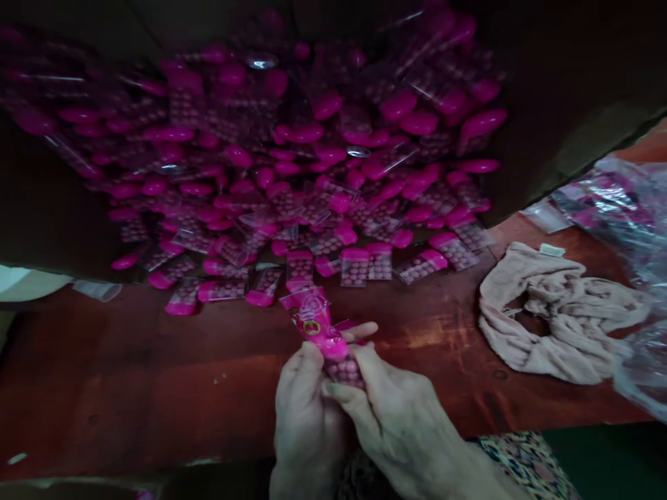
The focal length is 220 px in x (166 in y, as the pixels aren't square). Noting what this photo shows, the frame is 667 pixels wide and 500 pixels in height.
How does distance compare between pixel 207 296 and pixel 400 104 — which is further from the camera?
pixel 207 296

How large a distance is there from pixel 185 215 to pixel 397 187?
31.8cm

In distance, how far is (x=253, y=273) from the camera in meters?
0.33

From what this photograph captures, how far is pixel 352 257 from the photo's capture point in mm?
300

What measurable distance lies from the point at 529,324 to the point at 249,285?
0.36 m

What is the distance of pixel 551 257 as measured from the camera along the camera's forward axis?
287 millimetres

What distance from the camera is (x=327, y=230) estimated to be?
341mm

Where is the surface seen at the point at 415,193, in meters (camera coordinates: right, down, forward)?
(0.105, -0.095, 0.281)

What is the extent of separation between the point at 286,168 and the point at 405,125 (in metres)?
0.17

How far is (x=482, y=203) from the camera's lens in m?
0.28

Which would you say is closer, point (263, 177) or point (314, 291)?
point (314, 291)

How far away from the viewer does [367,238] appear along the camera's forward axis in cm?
32.8

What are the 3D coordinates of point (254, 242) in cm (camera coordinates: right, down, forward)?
(-11.6, -1.4, 31.7)

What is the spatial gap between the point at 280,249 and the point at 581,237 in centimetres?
42.2

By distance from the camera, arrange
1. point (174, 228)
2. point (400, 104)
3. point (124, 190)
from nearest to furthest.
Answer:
1. point (400, 104)
2. point (124, 190)
3. point (174, 228)

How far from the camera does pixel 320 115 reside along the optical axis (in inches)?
10.15

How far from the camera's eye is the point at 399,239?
0.31m

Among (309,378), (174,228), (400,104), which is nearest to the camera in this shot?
(309,378)

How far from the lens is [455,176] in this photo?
0.27 m

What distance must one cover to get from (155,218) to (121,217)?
40 mm

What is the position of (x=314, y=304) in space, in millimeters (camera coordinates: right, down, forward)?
(-16, 62, 187)

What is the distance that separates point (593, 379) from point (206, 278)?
48.1 centimetres
